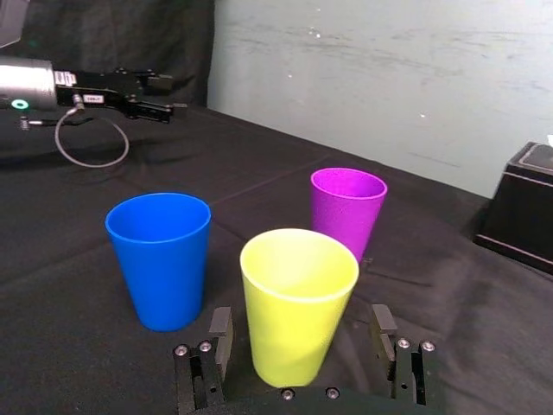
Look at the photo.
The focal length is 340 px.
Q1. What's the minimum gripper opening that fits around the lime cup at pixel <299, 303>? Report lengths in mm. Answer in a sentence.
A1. Side to side, the width of the lime cup at pixel <299, 303> is about 54 millimeters.

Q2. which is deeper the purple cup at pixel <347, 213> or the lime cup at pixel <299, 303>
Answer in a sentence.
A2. Looking at the purple cup at pixel <347, 213> and the lime cup at pixel <299, 303>, the one further back is the purple cup.

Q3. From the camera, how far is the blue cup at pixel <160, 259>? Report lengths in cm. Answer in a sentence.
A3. The distance from the camera to the blue cup at pixel <160, 259> is 20 centimeters.

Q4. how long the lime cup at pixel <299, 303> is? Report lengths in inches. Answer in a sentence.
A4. End to end, the lime cup at pixel <299, 303> spans about 4 inches.

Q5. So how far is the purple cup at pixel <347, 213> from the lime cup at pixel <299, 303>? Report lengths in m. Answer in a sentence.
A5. The vector from the purple cup at pixel <347, 213> to the lime cup at pixel <299, 303> has a length of 0.13 meters.

